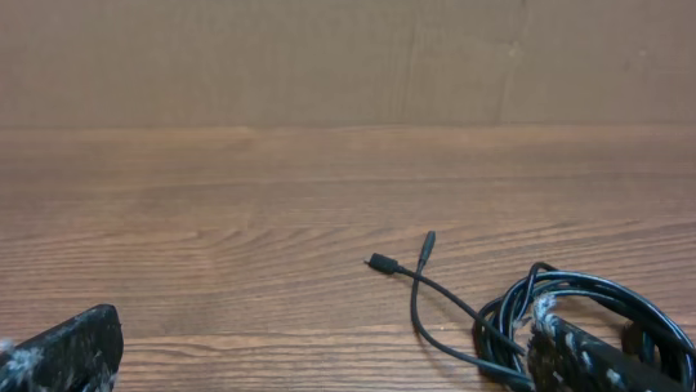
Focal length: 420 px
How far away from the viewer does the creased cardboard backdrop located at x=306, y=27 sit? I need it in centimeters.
54.0 centimeters or so.
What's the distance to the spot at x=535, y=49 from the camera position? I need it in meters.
That's 0.591 meters.
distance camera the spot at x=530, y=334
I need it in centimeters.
It's 30.7 centimeters away.
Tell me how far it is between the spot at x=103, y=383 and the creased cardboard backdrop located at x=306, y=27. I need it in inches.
20.6 inches or so.
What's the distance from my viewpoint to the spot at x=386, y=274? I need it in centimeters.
Estimated at 35.4 centimeters.
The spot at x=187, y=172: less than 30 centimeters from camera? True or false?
False.
